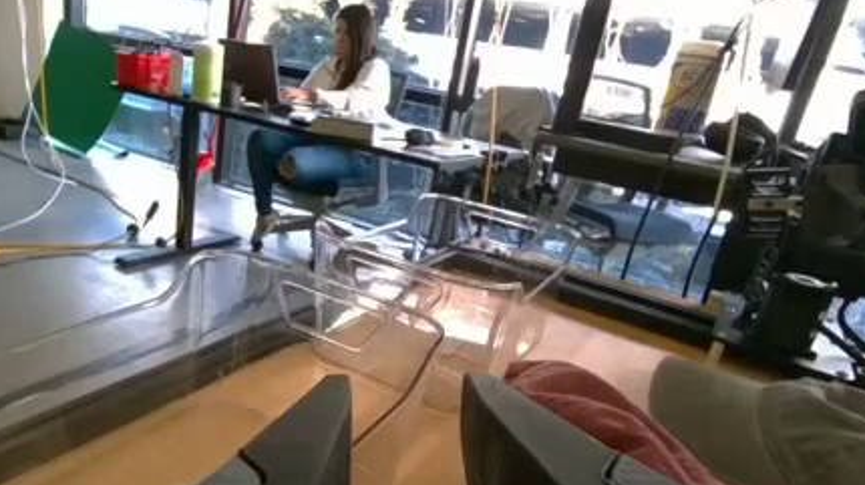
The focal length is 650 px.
How much does the wrist need to advance for the fingertips to be even with the cloth @ (819,447)?
(A) 5.6in
(B) 16.7in
(C) 9.7in
C
Q: in the tool frame, how should the end effector translate to align with the cloth @ (819,447)?
(A) 10.9in to the right, then 6.6in down
(B) 10.9in to the left, then 6.6in down
(C) 10.9in to the right, then 6.6in up
(D) 10.9in to the left, then 6.6in up
A
